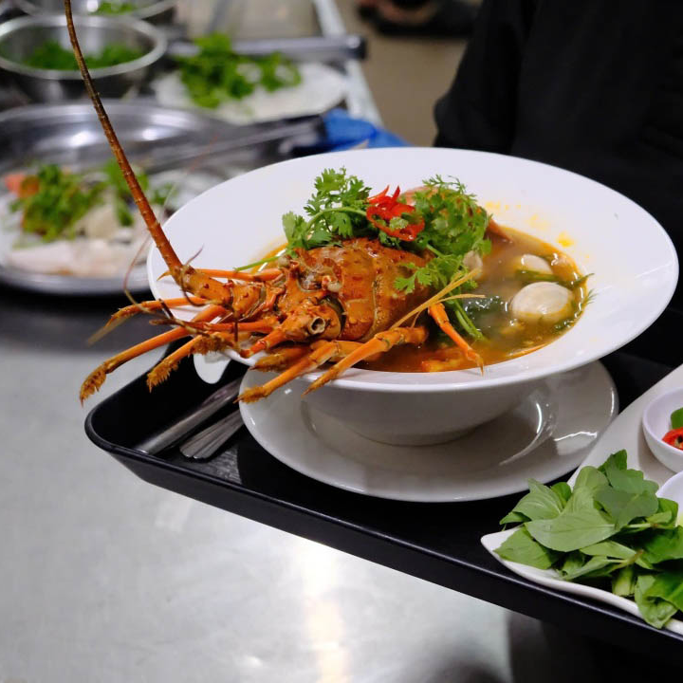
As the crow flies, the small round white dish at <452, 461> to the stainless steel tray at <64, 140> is 24.9 inches.
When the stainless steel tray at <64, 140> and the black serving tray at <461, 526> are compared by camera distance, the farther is the stainless steel tray.
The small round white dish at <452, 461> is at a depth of 26.7 inches.
